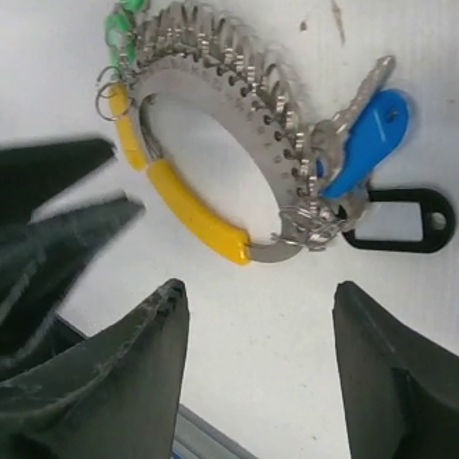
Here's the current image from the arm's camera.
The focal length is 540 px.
If this image were rotated 180 degrees, on which side of the blue-tagged key @ x=369, y=135 would the black tag @ x=438, y=221 be, right or left?
left

If this photo were flipped top to bottom, would the black tag @ x=438, y=221 appear to the right or left of the blue-tagged key @ x=369, y=135?
right

If you crop this photo from the top edge downward, is the blue-tagged key @ x=369, y=135 the last of the two to be cut away, compared with the black tag @ x=438, y=221?
no

